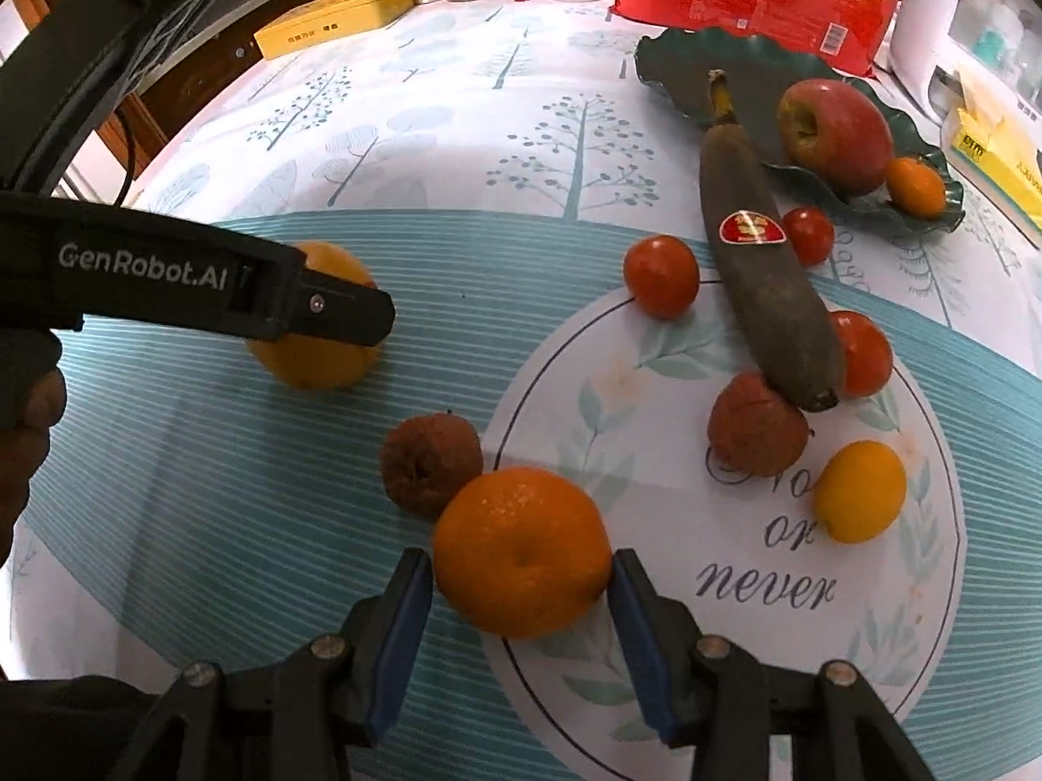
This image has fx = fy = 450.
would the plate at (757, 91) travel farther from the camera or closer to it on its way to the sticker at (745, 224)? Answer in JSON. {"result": "closer"}
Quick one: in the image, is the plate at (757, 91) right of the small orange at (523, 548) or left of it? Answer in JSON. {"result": "right"}
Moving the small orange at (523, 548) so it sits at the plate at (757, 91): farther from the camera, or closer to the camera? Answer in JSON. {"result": "farther"}
